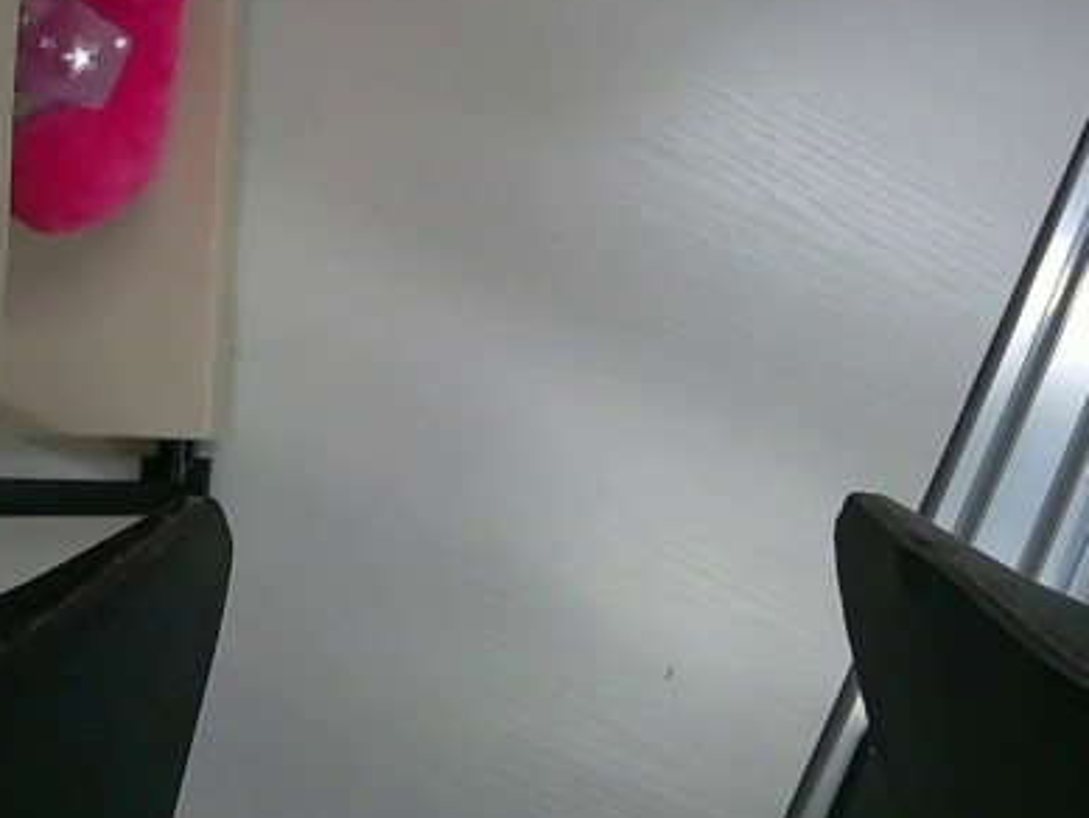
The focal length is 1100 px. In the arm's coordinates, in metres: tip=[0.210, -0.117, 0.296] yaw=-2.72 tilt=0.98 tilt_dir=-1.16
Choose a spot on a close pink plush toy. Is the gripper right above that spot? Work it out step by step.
Close pink plush toy: at (79, 161)
Where the gripper would land: (526, 515)
Offset right in the image ≈ -0.140 m
Offset up in the image ≈ 0.111 m
Image right, in the arm's axes = (cos(yaw), sin(yaw)) = (cos(-2.72), sin(-2.72)) = (-0.912, -0.409)
Image up, in the arm's axes = (-sin(yaw), cos(yaw)) = (0.409, -0.912)
Move = offset right × image right + offset up × image up = -0.140 × (-0.912, -0.409) + 0.111 × (0.409, -0.912) = (0.173, -0.044) m
Target = tip + move = (0.210, -0.117) + (0.173, -0.044) = (0.383, -0.161) m
Distance to move = √(0.173² + (-0.044)²) = 0.179 m
Lined up (within 0.02 m)? 0.179 ≥ 0.02, so no
